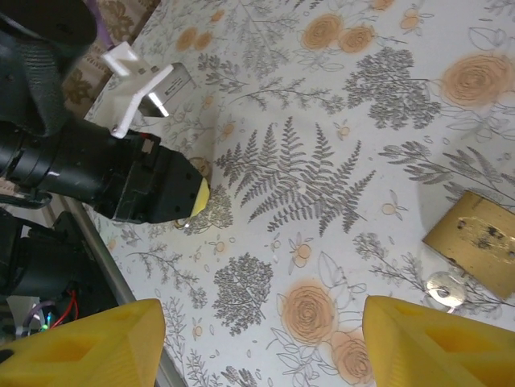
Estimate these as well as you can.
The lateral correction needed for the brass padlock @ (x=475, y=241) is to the right.
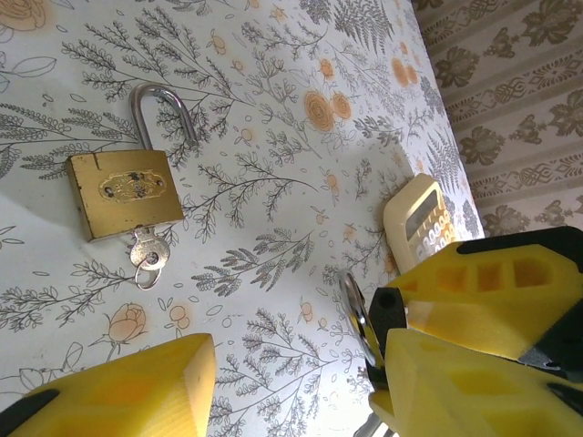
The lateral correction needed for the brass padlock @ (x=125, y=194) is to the left.
